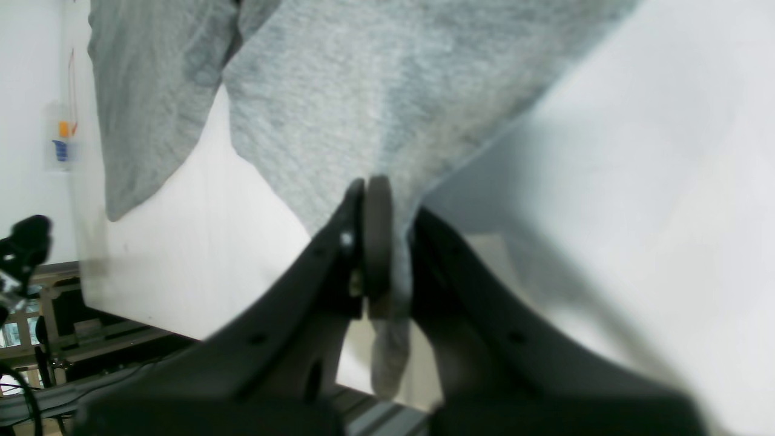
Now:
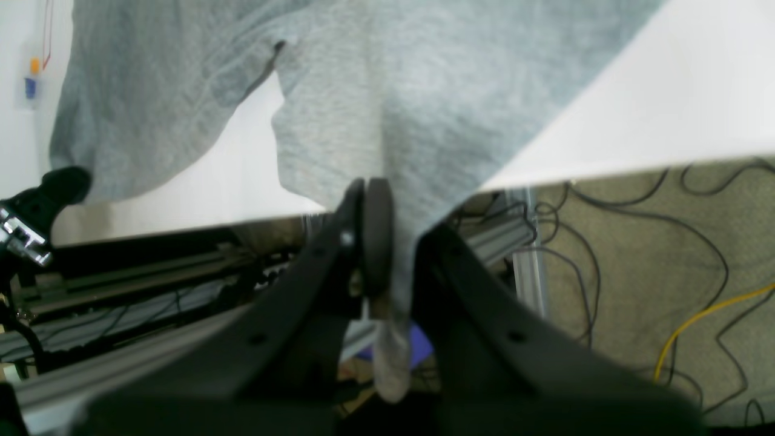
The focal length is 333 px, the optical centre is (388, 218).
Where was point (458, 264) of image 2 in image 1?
on the gripper
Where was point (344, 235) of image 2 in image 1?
on the gripper
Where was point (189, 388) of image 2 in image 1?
on the gripper
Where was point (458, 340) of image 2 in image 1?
on the gripper
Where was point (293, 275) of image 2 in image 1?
on the gripper
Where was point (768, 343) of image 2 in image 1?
out of view
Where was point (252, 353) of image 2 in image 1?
on the gripper
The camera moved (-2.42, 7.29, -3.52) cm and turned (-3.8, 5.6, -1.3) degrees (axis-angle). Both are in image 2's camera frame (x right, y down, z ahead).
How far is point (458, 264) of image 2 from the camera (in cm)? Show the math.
Match in image 1: it moves with the camera, so can't triangulate
Depth: about 7.9 cm
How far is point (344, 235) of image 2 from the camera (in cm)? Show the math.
Match in image 1: it moves with the camera, so can't triangulate
Depth: about 8.8 cm
